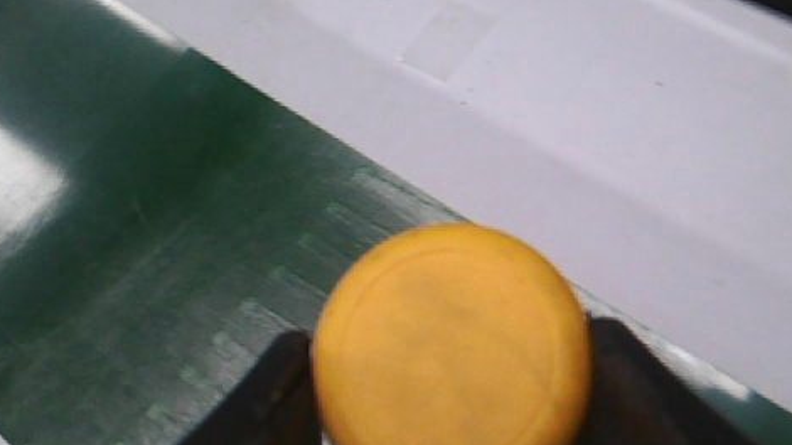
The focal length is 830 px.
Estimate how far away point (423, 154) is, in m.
0.385
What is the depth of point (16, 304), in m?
0.292
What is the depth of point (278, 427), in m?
0.092
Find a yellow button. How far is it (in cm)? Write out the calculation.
Position in the image: (452, 366)
Edges: (314, 369), (590, 369)
Apparent span = 590 - 314 = 276 px
Real span ~ 3.4 cm
Depth = focal length * real span / apparent span = 830 * 3.4 / 276 = 10.2 cm
